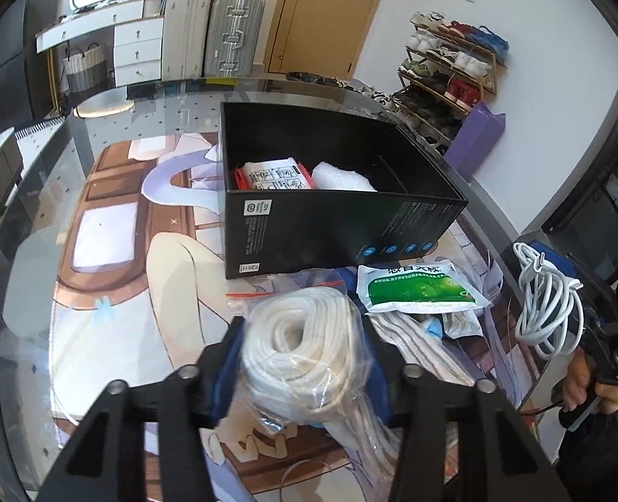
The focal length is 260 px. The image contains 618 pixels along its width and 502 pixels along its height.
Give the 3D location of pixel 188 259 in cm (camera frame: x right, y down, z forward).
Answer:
(-8.2, 0.5, 16.3)

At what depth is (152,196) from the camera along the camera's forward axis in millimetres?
188

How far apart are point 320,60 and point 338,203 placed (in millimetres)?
2574

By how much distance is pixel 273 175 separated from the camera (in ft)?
0.650

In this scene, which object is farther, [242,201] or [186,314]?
[186,314]

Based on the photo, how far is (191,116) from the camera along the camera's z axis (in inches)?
11.91

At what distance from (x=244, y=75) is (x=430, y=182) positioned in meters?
1.831

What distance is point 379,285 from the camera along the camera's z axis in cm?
16.1

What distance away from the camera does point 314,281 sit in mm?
179

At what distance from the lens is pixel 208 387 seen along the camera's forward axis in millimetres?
66

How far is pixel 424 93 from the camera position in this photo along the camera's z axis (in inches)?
56.81

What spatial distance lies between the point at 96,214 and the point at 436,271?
271 millimetres

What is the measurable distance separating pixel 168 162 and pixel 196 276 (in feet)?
0.460

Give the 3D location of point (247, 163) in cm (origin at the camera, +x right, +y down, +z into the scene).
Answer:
(-5.1, -7.4, 20.4)

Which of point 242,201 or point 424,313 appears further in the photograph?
point 424,313

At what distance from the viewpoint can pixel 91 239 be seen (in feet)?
0.478

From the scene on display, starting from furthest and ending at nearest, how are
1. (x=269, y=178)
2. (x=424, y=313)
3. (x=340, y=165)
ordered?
(x=340, y=165), (x=269, y=178), (x=424, y=313)

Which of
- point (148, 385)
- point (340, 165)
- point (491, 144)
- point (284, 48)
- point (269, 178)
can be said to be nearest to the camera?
point (148, 385)

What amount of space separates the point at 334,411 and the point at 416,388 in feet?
0.118

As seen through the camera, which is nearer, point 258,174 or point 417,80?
point 258,174

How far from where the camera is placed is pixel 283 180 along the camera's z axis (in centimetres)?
19.8

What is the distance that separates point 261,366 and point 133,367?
8.6cm

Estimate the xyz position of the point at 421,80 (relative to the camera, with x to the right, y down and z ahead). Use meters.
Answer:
(0.741, -1.118, 1.292)
